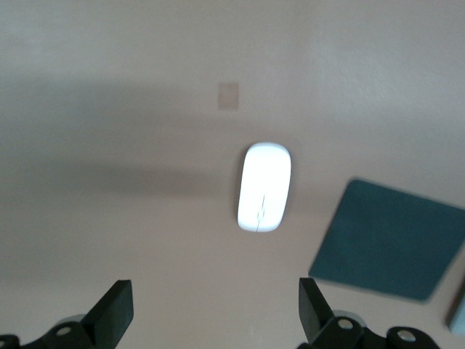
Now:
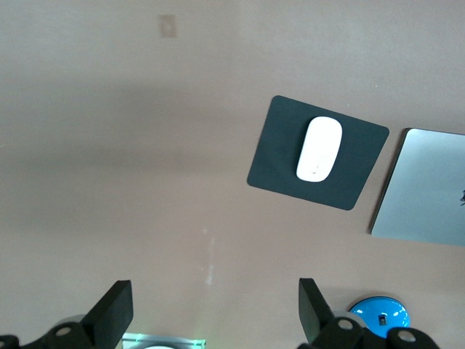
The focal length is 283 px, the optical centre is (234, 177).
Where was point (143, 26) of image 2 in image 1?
[197, 95]
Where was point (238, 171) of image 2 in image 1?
[299, 262]
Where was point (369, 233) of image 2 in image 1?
[446, 326]
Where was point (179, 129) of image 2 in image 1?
[232, 214]
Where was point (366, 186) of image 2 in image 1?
[446, 274]
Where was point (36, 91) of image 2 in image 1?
[51, 170]
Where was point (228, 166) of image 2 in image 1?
[288, 255]
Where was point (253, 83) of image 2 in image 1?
[328, 163]
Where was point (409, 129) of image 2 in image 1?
out of view
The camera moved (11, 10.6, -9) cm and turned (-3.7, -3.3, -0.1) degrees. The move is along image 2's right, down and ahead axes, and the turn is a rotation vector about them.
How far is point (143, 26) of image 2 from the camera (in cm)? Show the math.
Match in image 1: (197, 95)
Lens distortion: small
With the camera's turn undone = (197, 95) rotated by (3.7, 3.3, 0.1) degrees = (213, 75)
Parallax in x = 213 - 143 = 70 px
Pixels from centre = 213 - 234 = -21 px
Depth = (focal length · move right - pixels from centre · move ahead) / parallax = (283 · 11 - (-21) · (-9)) / 70 = (3113 - 189) / 70 = 2924 / 70 = 41.8 cm
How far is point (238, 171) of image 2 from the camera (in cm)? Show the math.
Match in image 1: (299, 262)
Lens distortion: small
With the camera's turn undone = (299, 262) rotated by (3.7, 3.3, 0.1) degrees = (315, 244)
Parallax in x = 315 - 238 = 77 px
Pixels from centre = 315 - 234 = 81 px
Depth = (focal length · move right - pixels from centre · move ahead) / parallax = (283 · 11 - 81 · (-9)) / 77 = (3113 - (-729)) / 77 = 3842 / 77 = 49.9 cm
